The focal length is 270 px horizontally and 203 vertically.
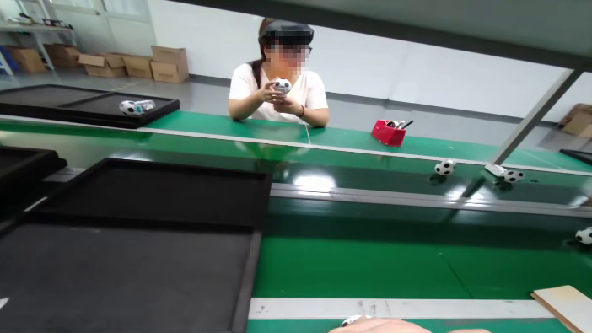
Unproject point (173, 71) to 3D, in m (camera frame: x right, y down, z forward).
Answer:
(-2.105, -2.079, 5.382)

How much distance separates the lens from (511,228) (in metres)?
1.42

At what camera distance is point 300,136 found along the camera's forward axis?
142.4 cm

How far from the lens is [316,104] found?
1.39 metres

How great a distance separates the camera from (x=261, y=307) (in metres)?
0.35

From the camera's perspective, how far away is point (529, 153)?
61.59 inches

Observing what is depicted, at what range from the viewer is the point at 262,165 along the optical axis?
4.161 feet

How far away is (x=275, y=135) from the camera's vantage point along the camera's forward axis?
138.9 centimetres

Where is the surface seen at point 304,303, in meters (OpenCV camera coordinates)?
(0.011, 0.277, 0.357)

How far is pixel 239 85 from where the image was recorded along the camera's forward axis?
1.32 meters

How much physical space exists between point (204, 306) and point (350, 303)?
220 mm

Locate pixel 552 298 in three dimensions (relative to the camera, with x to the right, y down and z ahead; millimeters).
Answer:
(474, 317, 405)

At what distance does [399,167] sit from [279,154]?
600 millimetres

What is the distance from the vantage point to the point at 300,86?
54.55 inches

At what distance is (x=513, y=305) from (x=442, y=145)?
110.3 centimetres

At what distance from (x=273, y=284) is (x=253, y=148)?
955 millimetres

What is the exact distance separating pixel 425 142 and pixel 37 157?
1.39 m
